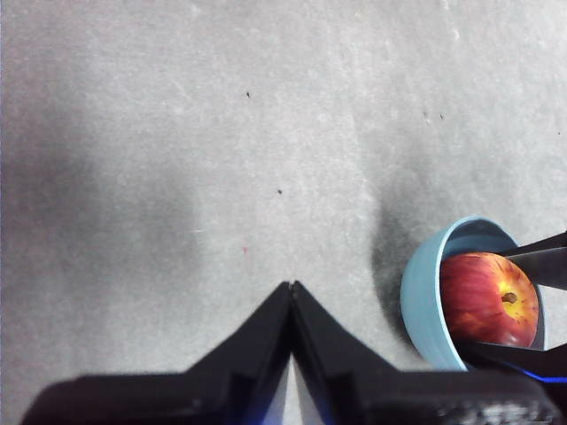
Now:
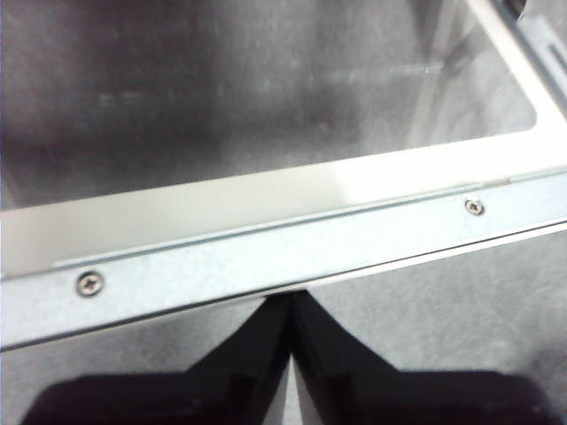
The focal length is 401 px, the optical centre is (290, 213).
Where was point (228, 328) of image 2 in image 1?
[129, 117]
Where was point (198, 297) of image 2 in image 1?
out of view
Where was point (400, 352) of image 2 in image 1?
[289, 181]
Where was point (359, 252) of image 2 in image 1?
out of view
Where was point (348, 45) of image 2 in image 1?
out of view
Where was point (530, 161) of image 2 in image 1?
out of view
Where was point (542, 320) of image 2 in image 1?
[397, 186]
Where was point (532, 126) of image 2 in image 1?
out of view
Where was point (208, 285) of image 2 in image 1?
out of view
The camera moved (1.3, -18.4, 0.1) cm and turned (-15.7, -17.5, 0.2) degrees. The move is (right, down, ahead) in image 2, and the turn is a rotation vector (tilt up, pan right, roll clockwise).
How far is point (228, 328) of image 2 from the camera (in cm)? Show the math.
In image 1: (129, 117)
Lens distortion: small
With the camera's turn undone = (129, 117) rotated by (15.7, 17.5, -0.2) degrees = (250, 2)
Parallax in y = 2 - 328 = -326 px
Pixels from centre = 2 - 213 = -211 px
Depth = (focal length * move down - pixels from centre * move ahead) / parallax = (401 * (-18.4) - (-211) * 0.1) / (-326) = (-7378.4 - (-21.1)) / (-326) = -7357.3 / (-326) = 22.6 cm
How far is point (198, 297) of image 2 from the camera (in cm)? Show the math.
In image 1: out of view, so can't triangulate
Depth ≈ 10.8 cm
